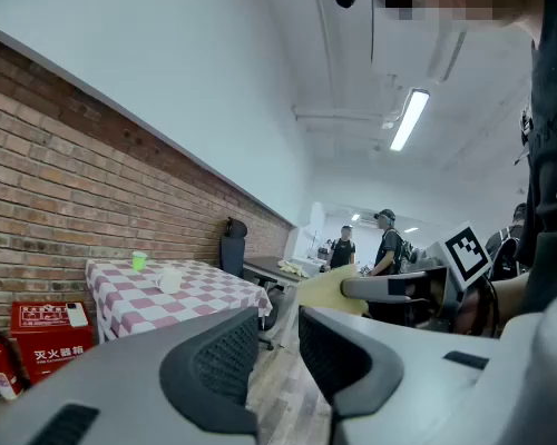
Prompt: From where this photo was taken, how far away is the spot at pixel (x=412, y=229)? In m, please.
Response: The depth is 3.284 meters.

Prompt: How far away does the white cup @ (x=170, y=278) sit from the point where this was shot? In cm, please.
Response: About 61.9 centimeters.

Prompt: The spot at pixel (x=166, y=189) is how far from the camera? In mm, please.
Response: 934 millimeters, roughly.

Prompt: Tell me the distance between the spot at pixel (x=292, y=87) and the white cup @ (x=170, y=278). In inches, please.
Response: Best guess: 100.1 inches.

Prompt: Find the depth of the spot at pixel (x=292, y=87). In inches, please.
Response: Looks like 76.5 inches.

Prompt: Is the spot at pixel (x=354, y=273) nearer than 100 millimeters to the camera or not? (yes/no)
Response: No

